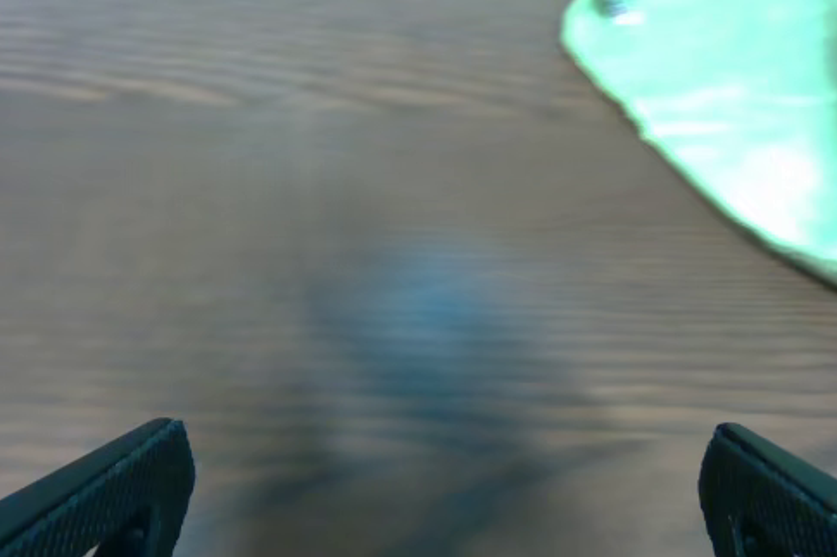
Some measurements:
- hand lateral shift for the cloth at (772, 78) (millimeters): 217 right
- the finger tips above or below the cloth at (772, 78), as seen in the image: below
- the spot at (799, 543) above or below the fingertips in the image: below
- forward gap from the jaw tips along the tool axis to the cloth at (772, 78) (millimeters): 306
